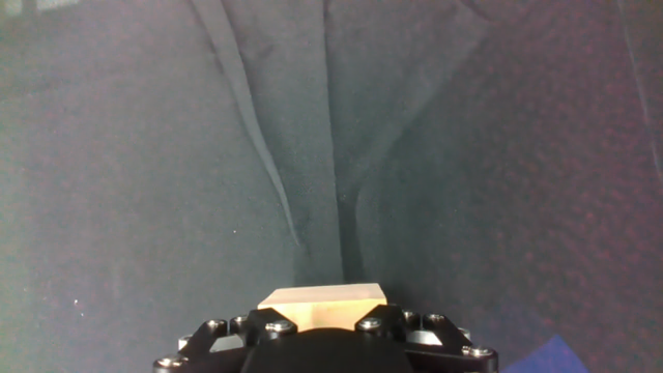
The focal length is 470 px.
Looking at this photo, what's the depth of point x=274, y=200?
A. 15.9 centimetres
B. 57.0 centimetres
C. 30.1 centimetres
D. 8.4 centimetres
-> C
I'm wondering how far point x=237, y=251 is from point x=157, y=102.
A. 11.3 centimetres
B. 5.3 centimetres
-> A
What's the camera depth reading for point x=463, y=310?
A. 29.0 centimetres
B. 51.1 centimetres
-> A
Checking: how far is point x=237, y=251 from my camera right now?
A. 49.4 centimetres
B. 82.7 centimetres
C. 29.5 centimetres
D. 17.6 centimetres
-> C
What is the direct line distance between point x=481, y=141 and point x=368, y=163?
A. 16.2 centimetres
B. 7.6 centimetres
-> B
So how far away from us is point x=368, y=163 in this picture?
A. 78.1 centimetres
B. 48.9 centimetres
C. 30.6 centimetres
D. 124.8 centimetres
-> C
What's the depth to point x=3, y=143?
A. 65.0 centimetres
B. 30.5 centimetres
-> B
How far does point x=157, y=102 lie from the point of view of this shot?
A. 65.2 centimetres
B. 31.2 centimetres
-> B
